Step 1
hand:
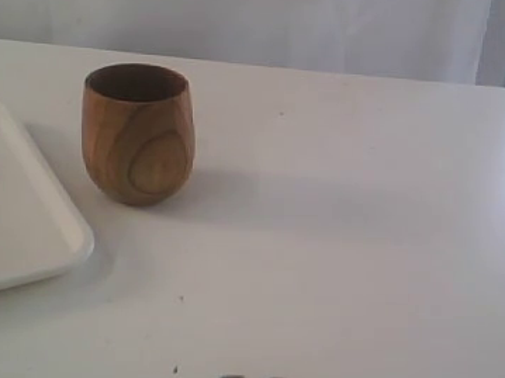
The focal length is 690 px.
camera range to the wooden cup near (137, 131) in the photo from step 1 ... 463 millimeters
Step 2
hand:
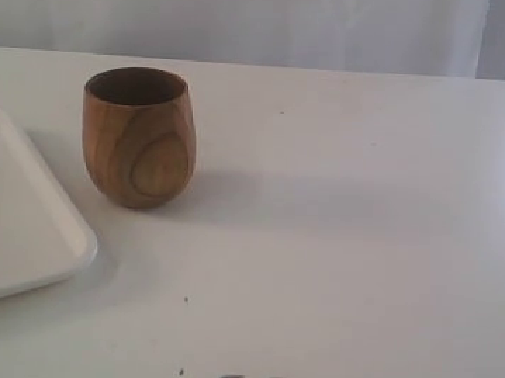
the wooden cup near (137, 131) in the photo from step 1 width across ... 78 millimeters
